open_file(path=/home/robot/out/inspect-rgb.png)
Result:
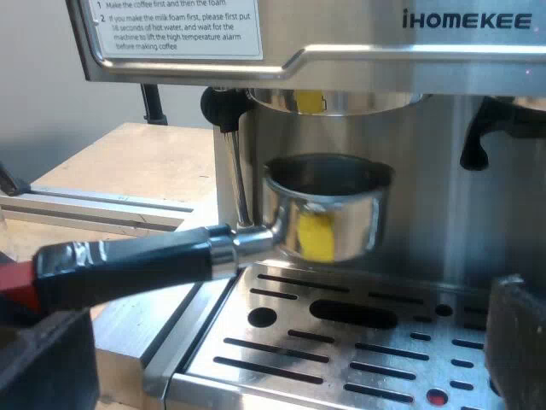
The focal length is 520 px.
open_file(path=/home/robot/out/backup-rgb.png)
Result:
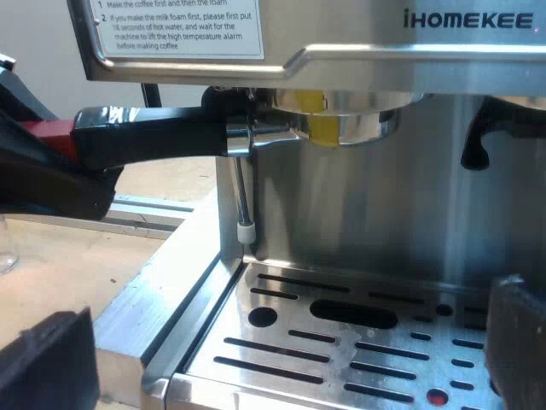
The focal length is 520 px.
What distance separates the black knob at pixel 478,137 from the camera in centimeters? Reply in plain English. The black knob at pixel 478,137 sits about 24.5 centimetres away.
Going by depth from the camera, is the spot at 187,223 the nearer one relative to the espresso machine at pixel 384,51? No
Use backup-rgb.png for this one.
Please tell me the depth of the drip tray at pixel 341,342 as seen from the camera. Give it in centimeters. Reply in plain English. I'd estimate 31.3 centimetres.
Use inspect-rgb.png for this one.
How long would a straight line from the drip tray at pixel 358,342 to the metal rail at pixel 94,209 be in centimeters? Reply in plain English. Estimated: 34.6 centimetres.
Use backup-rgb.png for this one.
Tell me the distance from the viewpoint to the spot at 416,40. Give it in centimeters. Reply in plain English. I'd estimate 17.8 centimetres.
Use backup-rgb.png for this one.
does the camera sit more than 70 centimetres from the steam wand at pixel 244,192 No
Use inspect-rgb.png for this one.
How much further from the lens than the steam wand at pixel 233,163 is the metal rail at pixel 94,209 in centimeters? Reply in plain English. 20.0 centimetres farther.
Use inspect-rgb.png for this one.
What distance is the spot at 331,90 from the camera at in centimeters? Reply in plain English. The spot at 331,90 sits about 19.5 centimetres away.
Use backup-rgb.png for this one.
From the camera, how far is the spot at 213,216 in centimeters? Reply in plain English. 46.1 centimetres from the camera.
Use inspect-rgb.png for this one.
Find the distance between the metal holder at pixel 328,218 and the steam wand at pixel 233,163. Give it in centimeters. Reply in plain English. Somewhere around 13.0 centimetres.
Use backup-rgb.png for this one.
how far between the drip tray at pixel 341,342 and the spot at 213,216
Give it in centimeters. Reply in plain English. It comes to 19.1 centimetres.
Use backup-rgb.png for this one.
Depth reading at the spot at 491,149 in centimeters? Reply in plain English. I'd say 29.9 centimetres.
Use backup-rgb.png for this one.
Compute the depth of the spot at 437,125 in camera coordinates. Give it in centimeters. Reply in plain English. The depth is 30.2 centimetres.
